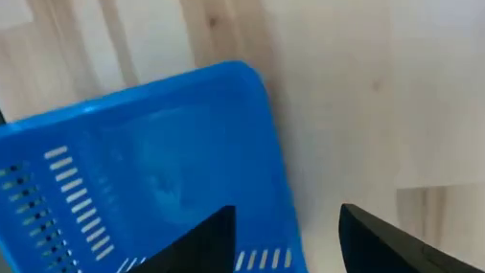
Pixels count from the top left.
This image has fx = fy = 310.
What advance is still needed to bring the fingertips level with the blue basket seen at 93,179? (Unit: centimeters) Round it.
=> 8 cm.
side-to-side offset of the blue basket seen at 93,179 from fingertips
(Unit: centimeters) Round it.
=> Left: 11 cm.
